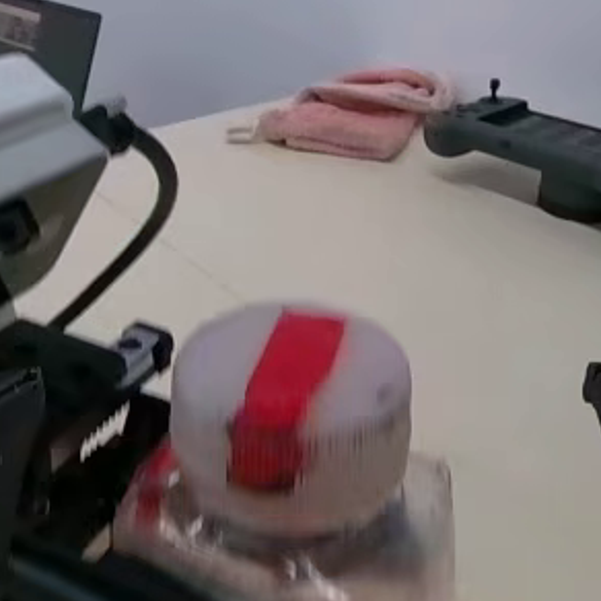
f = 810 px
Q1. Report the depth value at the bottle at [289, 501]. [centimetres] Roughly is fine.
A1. From the lens, the bottle at [289, 501] is about 11 cm away.

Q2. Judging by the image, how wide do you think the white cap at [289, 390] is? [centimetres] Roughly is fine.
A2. Width-wise, the white cap at [289, 390] comes in at 3 cm.

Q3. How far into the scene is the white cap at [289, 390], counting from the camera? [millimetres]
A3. Relative to the camera, the white cap at [289, 390] sits at a depth of 114 mm.

